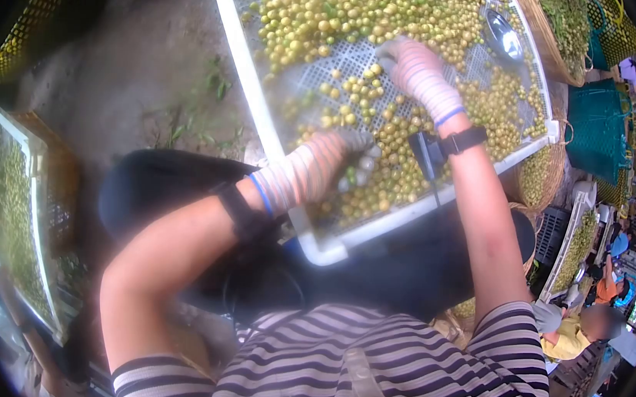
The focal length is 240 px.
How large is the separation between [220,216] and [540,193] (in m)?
1.138

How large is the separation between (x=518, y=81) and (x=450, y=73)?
292 mm

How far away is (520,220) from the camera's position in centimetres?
32.1

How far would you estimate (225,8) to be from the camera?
25.1cm

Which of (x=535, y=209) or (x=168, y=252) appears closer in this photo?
(x=168, y=252)

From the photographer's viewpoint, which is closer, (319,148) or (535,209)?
(319,148)

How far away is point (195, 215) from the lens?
202mm

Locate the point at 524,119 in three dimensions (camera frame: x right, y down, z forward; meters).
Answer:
(0.569, -0.217, 0.439)

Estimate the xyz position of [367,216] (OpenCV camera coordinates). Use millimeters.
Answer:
(81, 30, 385)

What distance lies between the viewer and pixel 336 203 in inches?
14.61

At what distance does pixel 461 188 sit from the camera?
0.272m

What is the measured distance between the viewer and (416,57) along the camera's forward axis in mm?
258

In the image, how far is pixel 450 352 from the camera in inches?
7.13

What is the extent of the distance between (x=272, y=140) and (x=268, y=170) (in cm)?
9.0

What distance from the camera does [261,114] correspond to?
0.995 ft

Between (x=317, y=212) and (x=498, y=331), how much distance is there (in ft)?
1.007

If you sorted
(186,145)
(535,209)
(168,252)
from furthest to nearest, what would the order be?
(535,209)
(186,145)
(168,252)

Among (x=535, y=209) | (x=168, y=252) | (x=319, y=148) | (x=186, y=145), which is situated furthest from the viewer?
(x=535, y=209)

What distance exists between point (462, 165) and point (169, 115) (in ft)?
2.232

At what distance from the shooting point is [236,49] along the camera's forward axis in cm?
27.5

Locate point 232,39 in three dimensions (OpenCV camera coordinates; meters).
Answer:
(-0.125, -0.229, 0.269)

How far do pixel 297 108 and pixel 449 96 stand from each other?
21.8 cm
